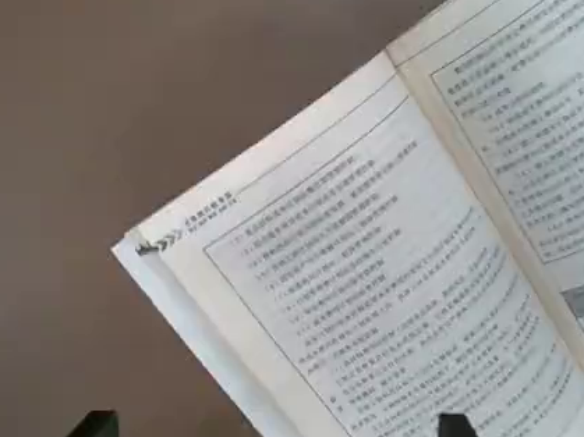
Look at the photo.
So how far away from us is pixel x=244, y=312 in this picture (centimetres)? Answer: 24.6 centimetres.
Determine the distance from pixel x=492, y=89 to pixel x=144, y=210. Report lengths in centimetres. Answer: 17.6 centimetres.
More than 20 centimetres between the camera and pixel x=402, y=404? Write 1 for yes and 0 for no. Answer: 1
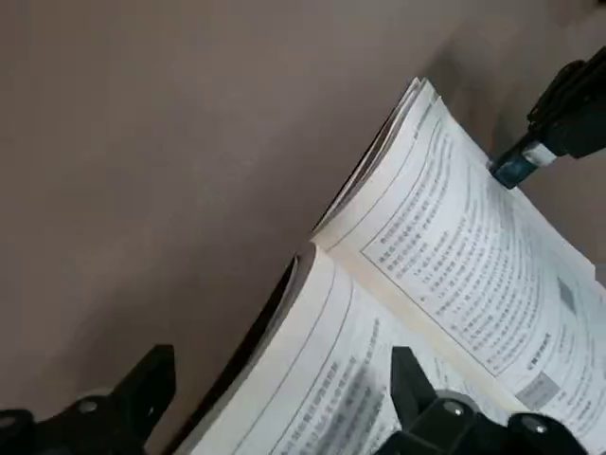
So how far away from us is pixel x=320, y=63 in this picture (centimetres)? Answer: 23.3 centimetres.
Determine the distance from pixel x=114, y=54 to pixel x=320, y=63. Report lengths in centimetres. Answer: 11.9 centimetres.
More than 9 centimetres between the camera and pixel x=500, y=413? Write 1 for yes and 0 for no. Answer: 1
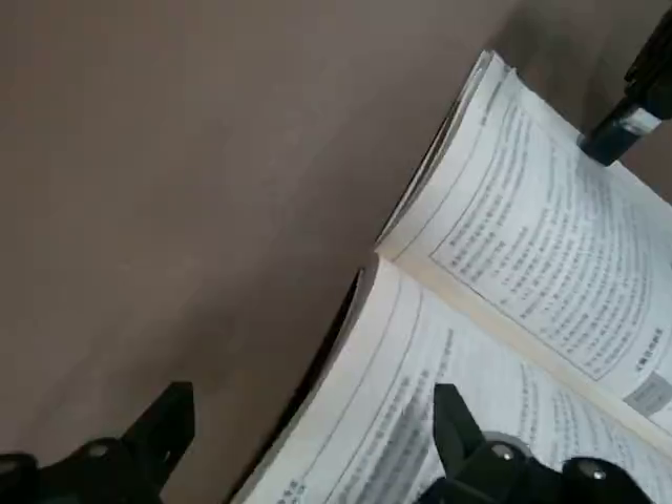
So how far away from us is pixel x=23, y=465 in this picture (centimetres)? Answer: 9.2 centimetres.
Determine the distance from pixel x=391, y=211 to pixel x=608, y=416. Report lengths in centimetres. Answer: 16.0 centimetres.
More than 30 centimetres between the camera and pixel x=27, y=281? Write 1 for yes and 0 for no. Answer: 0
